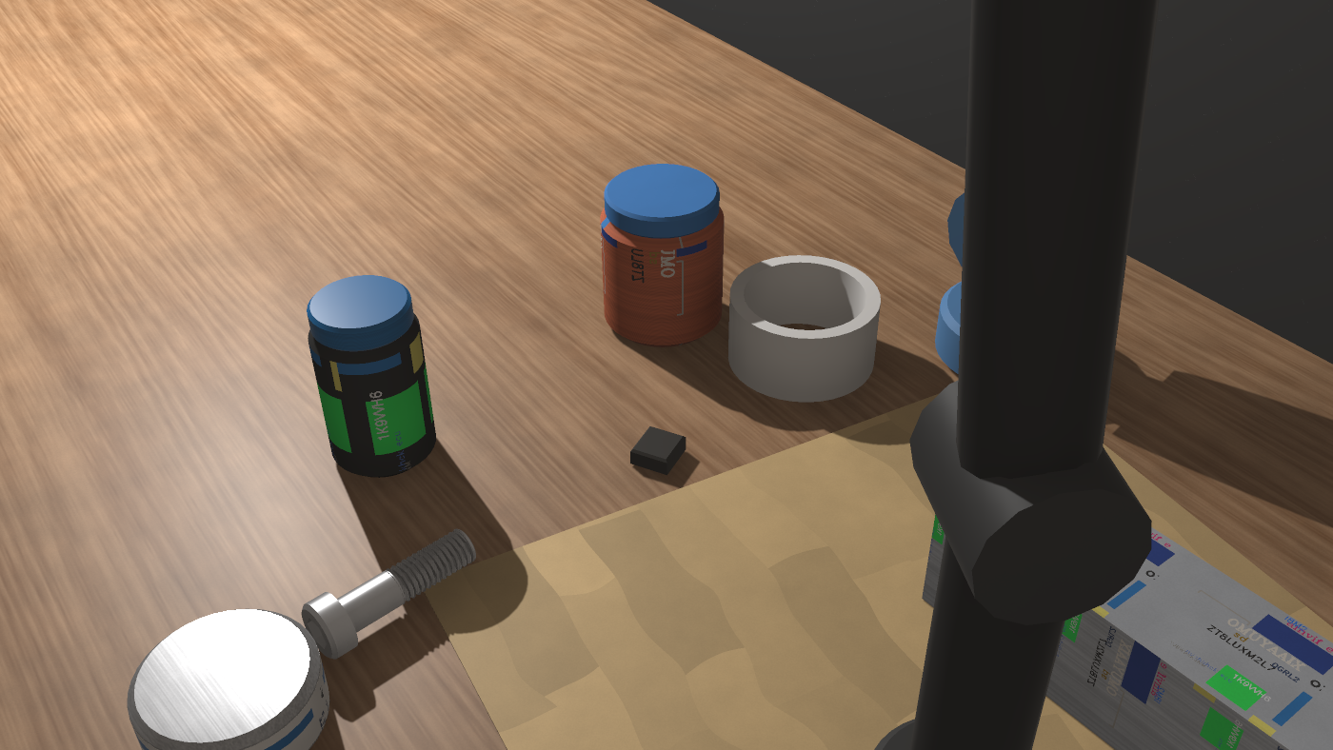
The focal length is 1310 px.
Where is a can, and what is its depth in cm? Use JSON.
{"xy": [231, 686], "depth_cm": 58.6}
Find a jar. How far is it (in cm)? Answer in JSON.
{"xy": [662, 254], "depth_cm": 80.0}
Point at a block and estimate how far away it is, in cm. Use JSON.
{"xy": [658, 450], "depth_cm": 74.9}
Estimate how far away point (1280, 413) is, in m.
0.791
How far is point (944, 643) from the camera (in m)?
0.475
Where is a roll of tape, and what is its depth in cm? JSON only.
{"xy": [803, 352], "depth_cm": 78.1}
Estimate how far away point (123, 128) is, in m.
1.109
